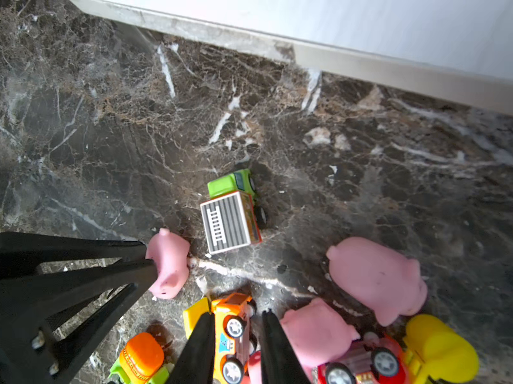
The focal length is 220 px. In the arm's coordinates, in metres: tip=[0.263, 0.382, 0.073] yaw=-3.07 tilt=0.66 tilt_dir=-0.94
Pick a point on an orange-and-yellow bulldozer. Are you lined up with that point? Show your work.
Orange-and-yellow bulldozer: pixel (231, 315)
Spot straight below the gripper: (268, 282)
Error right in the image ≈ -0.016 m
Error up in the image ≈ -0.013 m
Image right, in the arm's axes = (cos(yaw), sin(yaw)) = (cos(-3.07), sin(-3.07)) = (-0.997, -0.072)
Image up, in the arm's axes = (-sin(yaw), cos(yaw)) = (0.072, -0.997)
Move = error right × image right + error up × image up = -0.016 × (-0.997, -0.072) + (-0.013) × (0.072, -0.997) = (0.015, 0.014) m
Goal = tip + move = (0.263, 0.382) + (0.015, 0.014) = (0.278, 0.396) m
Distance to move = √(0.015² + 0.014²) = 0.021 m
Lined up (within 0.02 m)? 0.021 ≥ 0.02, so no
